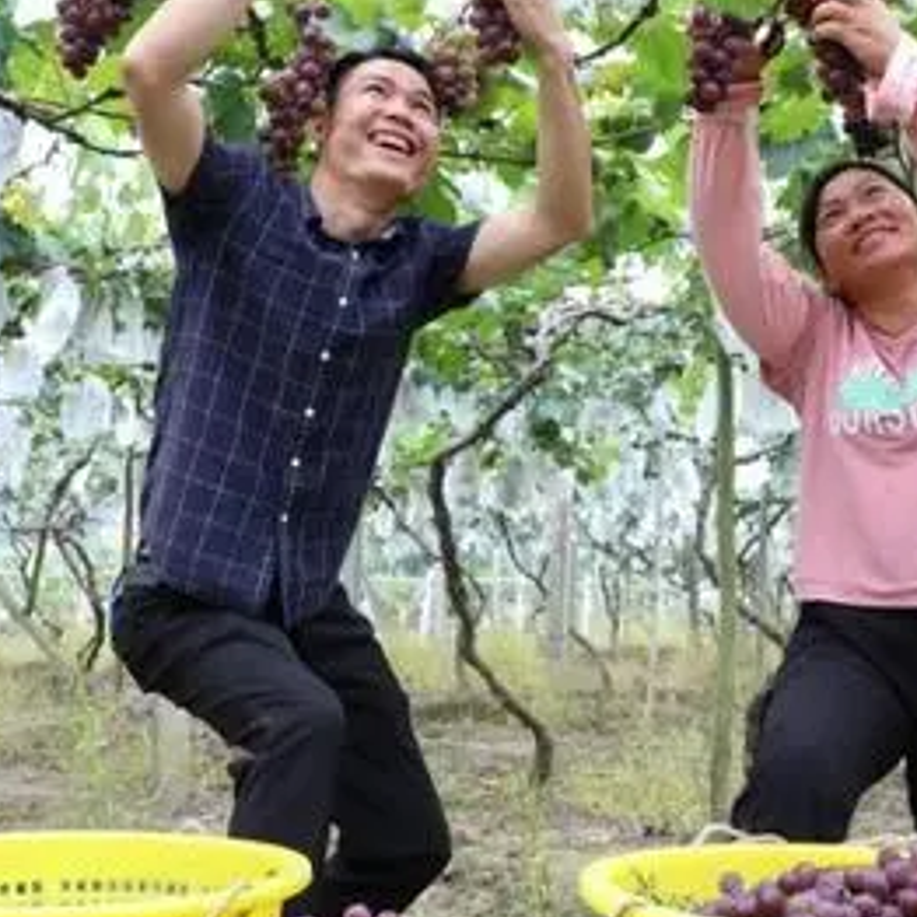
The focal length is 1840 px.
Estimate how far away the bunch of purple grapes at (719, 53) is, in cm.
262.1
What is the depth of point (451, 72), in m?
2.783
